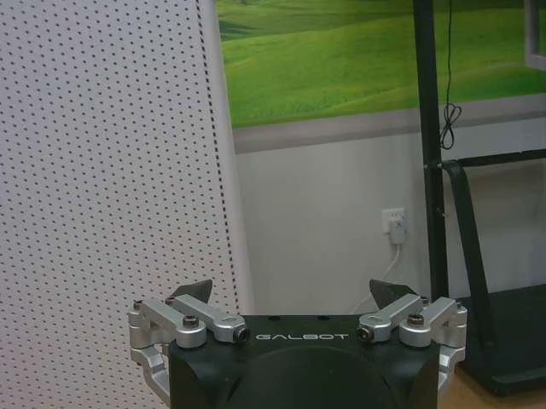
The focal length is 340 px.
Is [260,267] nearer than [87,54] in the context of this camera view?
No

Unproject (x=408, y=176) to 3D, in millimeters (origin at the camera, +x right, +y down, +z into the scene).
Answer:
(465, -114, 1166)

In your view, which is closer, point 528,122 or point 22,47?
point 22,47

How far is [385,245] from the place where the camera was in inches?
46.80

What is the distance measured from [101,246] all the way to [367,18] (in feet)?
3.453

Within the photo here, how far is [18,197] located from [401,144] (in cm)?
107.2

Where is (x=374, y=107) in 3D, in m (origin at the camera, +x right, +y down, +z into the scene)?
(0.336, -0.344, 1.130)

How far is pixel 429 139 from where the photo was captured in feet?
3.339

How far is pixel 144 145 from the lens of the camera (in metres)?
0.591

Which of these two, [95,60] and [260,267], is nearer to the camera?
[95,60]

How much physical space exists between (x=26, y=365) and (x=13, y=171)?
0.362 meters

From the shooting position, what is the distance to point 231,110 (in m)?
1.086

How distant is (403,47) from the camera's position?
1112mm

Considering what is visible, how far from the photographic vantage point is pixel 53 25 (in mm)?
557

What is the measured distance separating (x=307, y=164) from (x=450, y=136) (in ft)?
1.664

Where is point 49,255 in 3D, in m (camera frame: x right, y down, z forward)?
(-0.407, 0.082, 0.600)

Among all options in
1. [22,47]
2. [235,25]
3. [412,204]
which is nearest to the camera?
[22,47]

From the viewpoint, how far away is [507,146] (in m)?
1.176

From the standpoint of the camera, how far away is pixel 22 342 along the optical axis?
2.024ft

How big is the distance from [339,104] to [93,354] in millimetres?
975

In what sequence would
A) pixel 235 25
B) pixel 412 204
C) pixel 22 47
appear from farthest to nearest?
pixel 412 204 → pixel 235 25 → pixel 22 47

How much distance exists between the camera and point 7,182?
580mm

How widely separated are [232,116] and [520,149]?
1.015 meters
